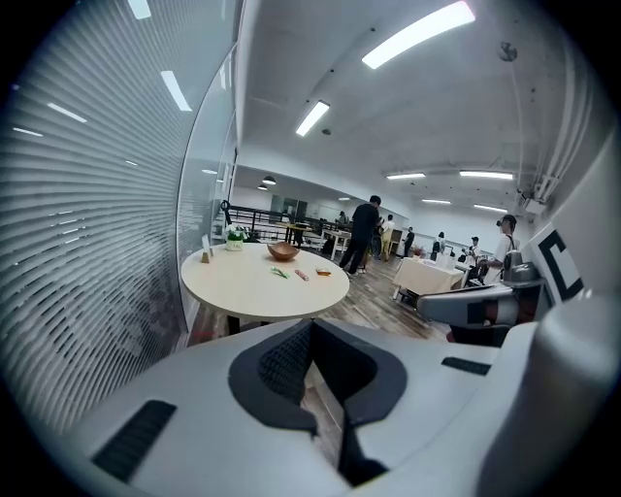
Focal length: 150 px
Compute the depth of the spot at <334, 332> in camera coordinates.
0.08 m.

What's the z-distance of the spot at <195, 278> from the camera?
0.53 m.

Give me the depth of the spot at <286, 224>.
3.89 m.

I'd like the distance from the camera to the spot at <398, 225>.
5.67 m.

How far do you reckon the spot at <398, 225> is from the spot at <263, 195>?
5.46 m.

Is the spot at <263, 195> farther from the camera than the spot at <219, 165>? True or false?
True.

